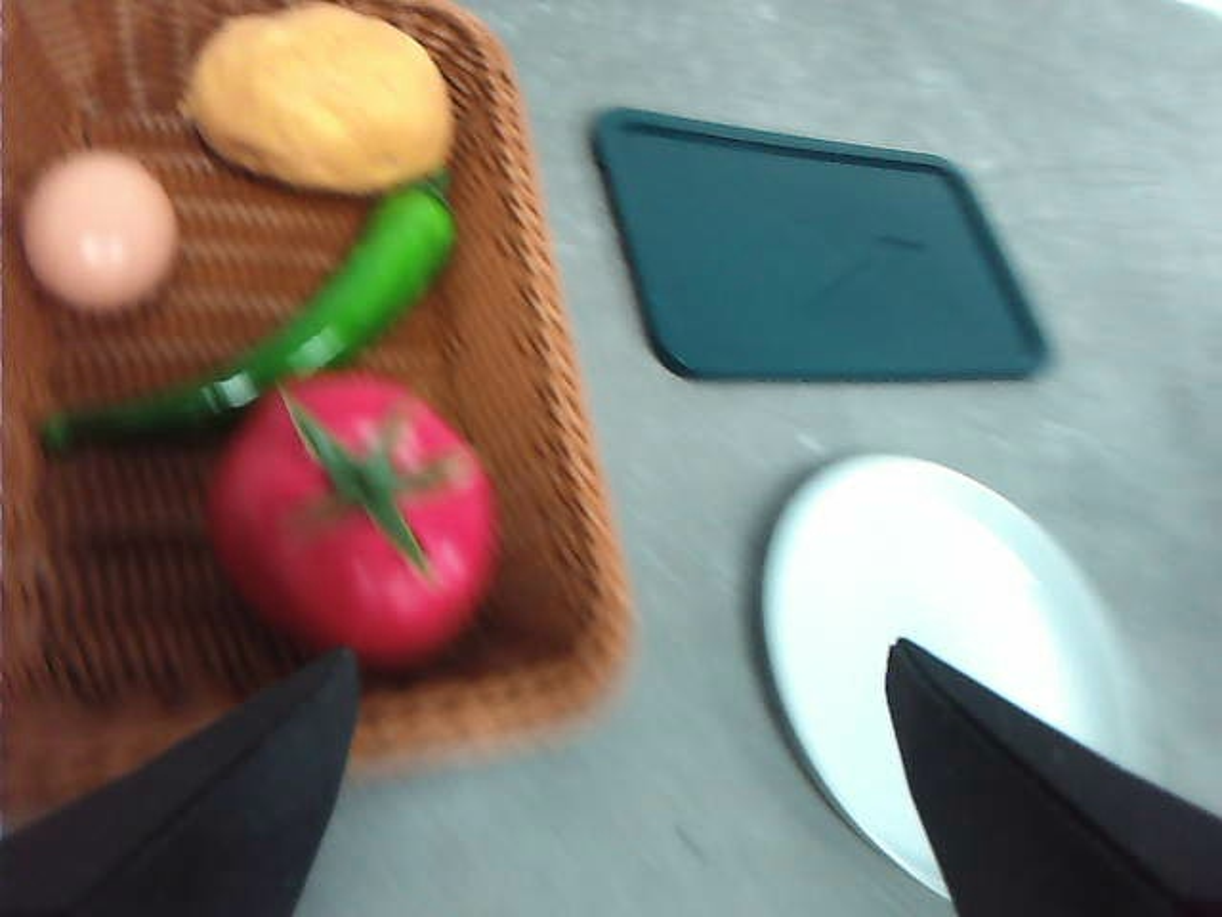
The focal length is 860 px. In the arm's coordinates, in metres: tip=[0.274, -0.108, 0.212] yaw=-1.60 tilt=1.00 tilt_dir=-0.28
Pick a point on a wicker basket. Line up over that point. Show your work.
Wicker basket: pixel (554, 476)
Spot straight below the gripper: (415, 879)
Gap right in the picture ~ 0.021 m
Gap up in the picture ~ 0.115 m
Picture right, in the arm's axes = (cos(yaw), sin(yaw)) = (cos(-1.60), sin(-1.60)) = (-0.029, -1.000)
Picture up, in the arm's axes = (-sin(yaw), cos(yaw)) = (1.000, -0.029)
Move = gap right * picture right + gap up * picture up = 0.021 * (-0.029, -1.000) + 0.115 * (1.000, -0.029) = (0.114, -0.024) m
Target = tip + move = (0.274, -0.108) + (0.114, -0.024) = (0.388, -0.132) m
Length of the move = sqrt(0.114**2 + (-0.024)**2) = 0.116 m
Lined up already (within 0.02 m)? 0.116 >= 0.02, so no
